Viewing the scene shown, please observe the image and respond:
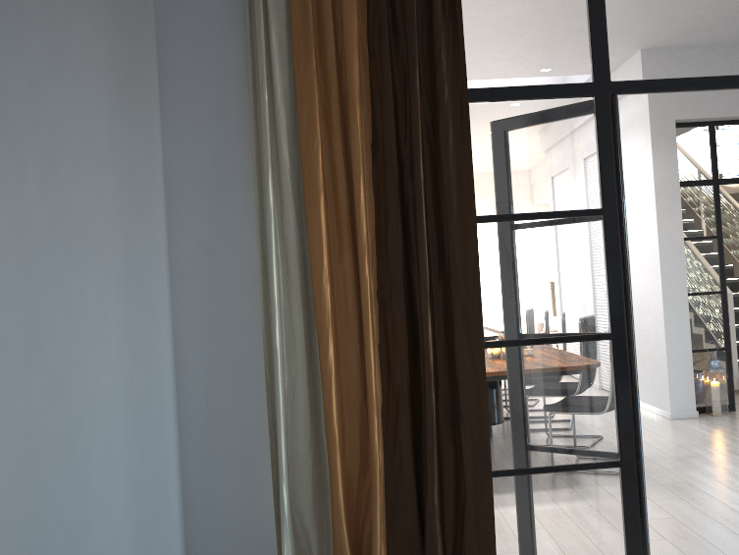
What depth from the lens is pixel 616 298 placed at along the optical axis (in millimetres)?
3534

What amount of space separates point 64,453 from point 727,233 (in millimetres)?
10611

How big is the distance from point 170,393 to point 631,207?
6.30 m

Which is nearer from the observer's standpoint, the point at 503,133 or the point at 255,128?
the point at 255,128

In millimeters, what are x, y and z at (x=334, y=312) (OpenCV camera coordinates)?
(-129, 130, 3220)

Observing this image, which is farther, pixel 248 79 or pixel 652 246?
pixel 652 246

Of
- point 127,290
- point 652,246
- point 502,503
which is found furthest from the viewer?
point 652,246

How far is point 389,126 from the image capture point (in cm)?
322

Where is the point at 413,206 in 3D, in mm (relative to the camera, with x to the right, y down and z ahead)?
(166, -265, 3249)

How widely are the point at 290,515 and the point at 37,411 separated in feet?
4.84

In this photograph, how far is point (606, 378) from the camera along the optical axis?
3.54 m

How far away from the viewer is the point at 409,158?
10.7ft

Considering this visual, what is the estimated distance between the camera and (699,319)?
26.0 feet

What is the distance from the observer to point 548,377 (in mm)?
3537

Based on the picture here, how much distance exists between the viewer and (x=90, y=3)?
8.14 ft

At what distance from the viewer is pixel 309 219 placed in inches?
126

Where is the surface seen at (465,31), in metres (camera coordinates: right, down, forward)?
(0.40, -1.01, 3.55)

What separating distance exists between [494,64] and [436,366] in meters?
1.28

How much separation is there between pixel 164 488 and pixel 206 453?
300mm

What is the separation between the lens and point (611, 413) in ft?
11.6

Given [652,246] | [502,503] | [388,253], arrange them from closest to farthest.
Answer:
[388,253], [502,503], [652,246]

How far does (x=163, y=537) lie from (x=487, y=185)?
1.81 meters

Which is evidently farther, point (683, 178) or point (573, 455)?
point (683, 178)
